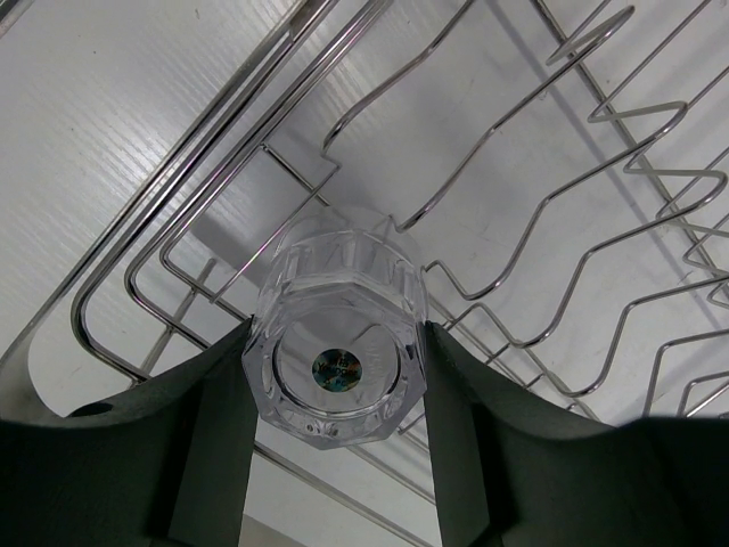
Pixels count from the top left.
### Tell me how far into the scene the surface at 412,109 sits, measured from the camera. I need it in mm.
195 millimeters, roughly.

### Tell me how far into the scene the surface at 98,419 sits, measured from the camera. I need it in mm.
68 millimeters, roughly.

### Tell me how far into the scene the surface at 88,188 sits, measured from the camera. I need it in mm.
187 millimeters, roughly.

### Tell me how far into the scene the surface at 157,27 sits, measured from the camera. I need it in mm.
169 millimeters, roughly.

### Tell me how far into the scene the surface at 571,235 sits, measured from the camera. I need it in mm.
231 millimeters, roughly.

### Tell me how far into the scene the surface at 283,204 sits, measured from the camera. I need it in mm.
203 millimeters, roughly.

